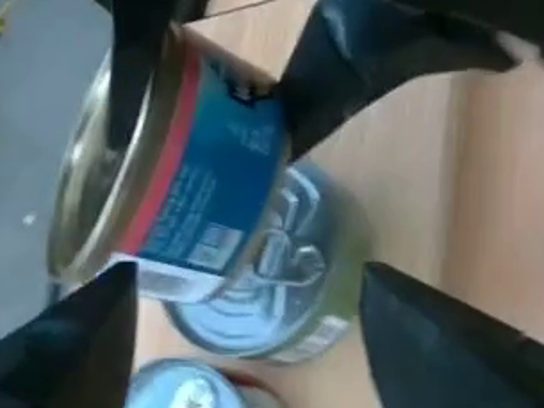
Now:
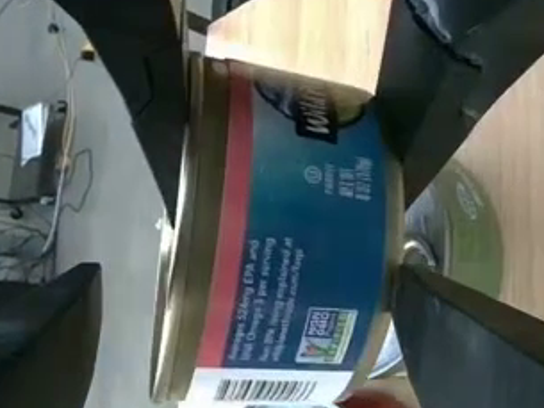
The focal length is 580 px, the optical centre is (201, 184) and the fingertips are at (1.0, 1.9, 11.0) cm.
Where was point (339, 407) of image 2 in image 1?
[222, 377]
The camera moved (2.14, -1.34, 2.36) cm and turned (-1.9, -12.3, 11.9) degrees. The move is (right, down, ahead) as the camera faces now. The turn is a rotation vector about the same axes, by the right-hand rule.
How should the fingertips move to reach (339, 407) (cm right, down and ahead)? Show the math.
In image 1: (222, 377)
Lens distortion: small
Corrected for the turn = (222, 377) rotated by (1.9, 12.3, -11.9) degrees = (387, 341)
Disparity in y = 341 - 407 = -66 px
Pixels from centre = 341 - 184 = 157 px
Depth = (focal length × move down - pixels from centre × move ahead) / disparity = (580 × (-1.34) - 157 × 2.36) / (-66) = (-777.2 - 370.52) / (-66) = -1147.72 / (-66) = 17.4 cm
Right of the camera = (x - centre x) × depth / focal length = (339 - 201) × 17.4 / 580 = 4.1 cm
Down from the camera = (y - centre y) × depth / focal length = (407 - 184) × 17.4 / 580 = 6.7 cm
From the fingertips = (right, down, depth) - fingertips = (4.1, 6.7, 17.4) - (1.0, 1.9, 11.0) = (3.1, 4.8, 6.4) cm
Between the fingers? no
